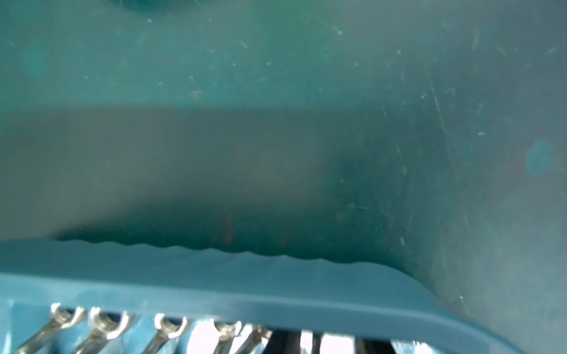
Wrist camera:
Operator: What depth would a depth sensor at the camera report for the surface at (314, 27)? (in cm) A rough figure will do.
Robot: Somewhere near 12cm.
Operator: Estimate how far from the lens the surface at (48, 238) is. (in cm) A rough figure will do.
Robot: 14cm from the camera.
Operator: How far does the surface at (314, 33) lie from the point of view of this shot? (in cm) A rough figure will do.
Robot: Its depth is about 12cm.
